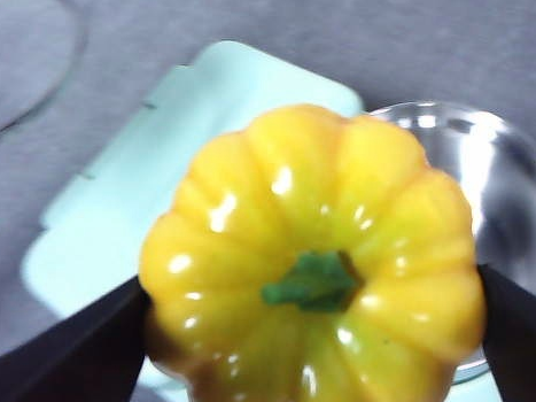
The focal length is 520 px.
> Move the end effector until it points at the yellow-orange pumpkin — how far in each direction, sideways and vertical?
0.2 cm to the left, 1.7 cm up
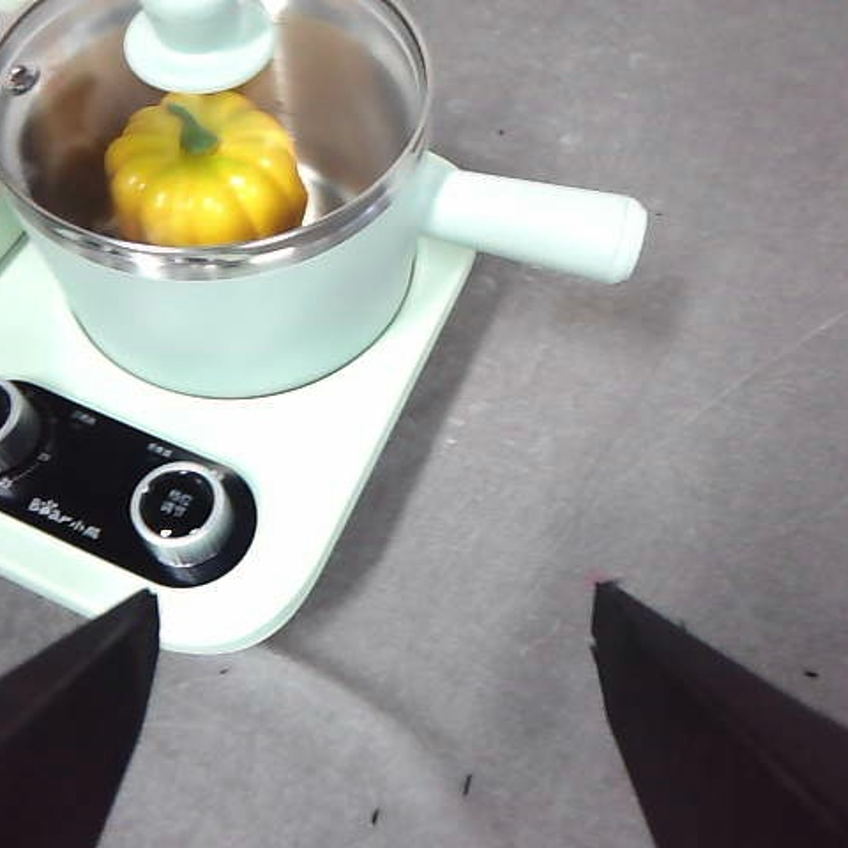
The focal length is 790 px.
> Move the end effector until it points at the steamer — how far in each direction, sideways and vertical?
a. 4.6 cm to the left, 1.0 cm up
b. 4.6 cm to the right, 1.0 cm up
a
